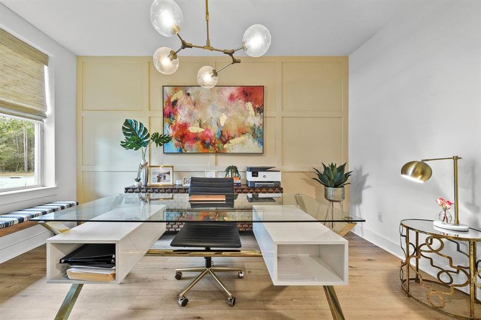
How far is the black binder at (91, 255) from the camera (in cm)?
119.7
